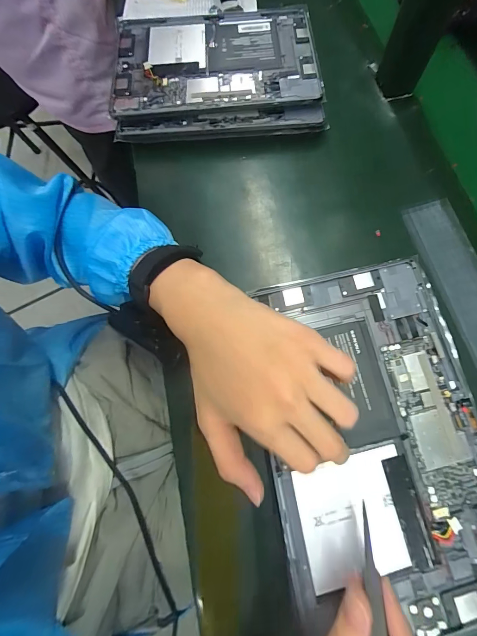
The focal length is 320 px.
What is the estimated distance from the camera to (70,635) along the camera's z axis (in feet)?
1.338

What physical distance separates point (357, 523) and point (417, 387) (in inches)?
4.22

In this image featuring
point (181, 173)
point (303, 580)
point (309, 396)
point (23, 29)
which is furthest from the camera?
point (23, 29)

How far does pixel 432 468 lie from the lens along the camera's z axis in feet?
0.853

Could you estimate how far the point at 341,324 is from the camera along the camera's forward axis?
0.284 meters

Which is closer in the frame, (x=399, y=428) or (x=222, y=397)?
(x=222, y=397)

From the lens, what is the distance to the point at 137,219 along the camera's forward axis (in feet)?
0.988

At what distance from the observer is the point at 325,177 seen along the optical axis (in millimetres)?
362

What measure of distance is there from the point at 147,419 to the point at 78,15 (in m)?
0.622

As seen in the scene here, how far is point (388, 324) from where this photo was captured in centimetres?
27.8

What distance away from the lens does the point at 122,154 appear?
34.09 inches

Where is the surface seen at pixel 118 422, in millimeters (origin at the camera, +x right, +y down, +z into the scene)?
(-136, 112, 463)

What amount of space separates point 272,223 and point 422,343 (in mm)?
204

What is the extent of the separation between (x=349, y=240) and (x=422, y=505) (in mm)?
248

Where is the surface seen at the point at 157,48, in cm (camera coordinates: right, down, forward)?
(-11.0, -37.2, 39.4)

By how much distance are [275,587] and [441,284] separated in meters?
0.309

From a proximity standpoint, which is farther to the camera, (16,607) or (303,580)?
(16,607)

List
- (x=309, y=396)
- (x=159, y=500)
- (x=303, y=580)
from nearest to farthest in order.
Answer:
(x=309, y=396) < (x=303, y=580) < (x=159, y=500)

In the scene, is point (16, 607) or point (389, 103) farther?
point (389, 103)

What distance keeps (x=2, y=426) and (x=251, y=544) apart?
0.735 feet

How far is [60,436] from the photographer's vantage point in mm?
420

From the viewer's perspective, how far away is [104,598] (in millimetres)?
413

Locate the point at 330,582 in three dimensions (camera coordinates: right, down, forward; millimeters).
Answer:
(70, 173, 262)
